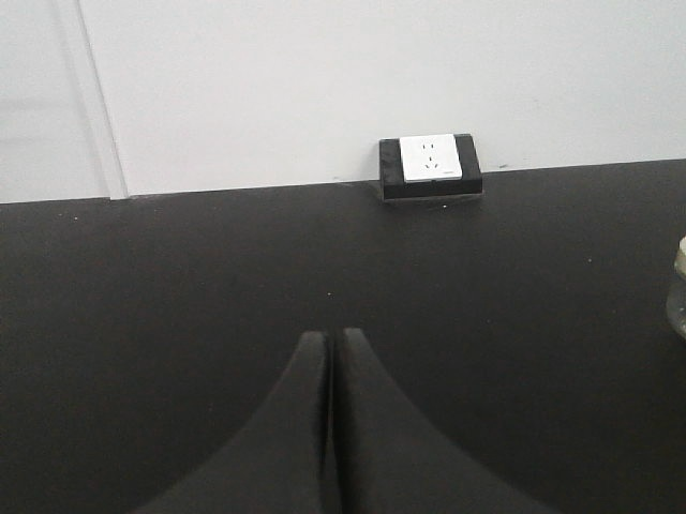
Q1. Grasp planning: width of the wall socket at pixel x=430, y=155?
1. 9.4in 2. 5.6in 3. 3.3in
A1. 3. 3.3in

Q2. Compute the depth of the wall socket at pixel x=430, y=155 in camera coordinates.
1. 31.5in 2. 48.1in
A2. 1. 31.5in

